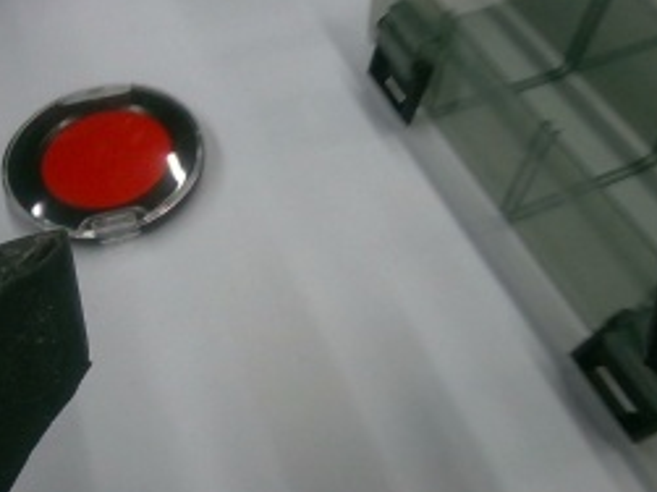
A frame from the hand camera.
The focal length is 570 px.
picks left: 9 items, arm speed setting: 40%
How much distance separates the camera from the surface at 273,163 (millimeters)? A rough figure will do. Say it as you would aloud.
=> one hundred eighty-eight millimetres
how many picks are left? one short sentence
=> There are 9 items left to pick.
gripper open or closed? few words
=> Can't tell from this view
Which is nearest the camera out of the red disc at 108,158 and the surface at 422,354?
=> the surface at 422,354
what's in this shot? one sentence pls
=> A round black-rimmed case with a red center lies on a white surface, with a clear structure with dark feet to the right and a dark piece at the left edge.
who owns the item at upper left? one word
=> Unknown
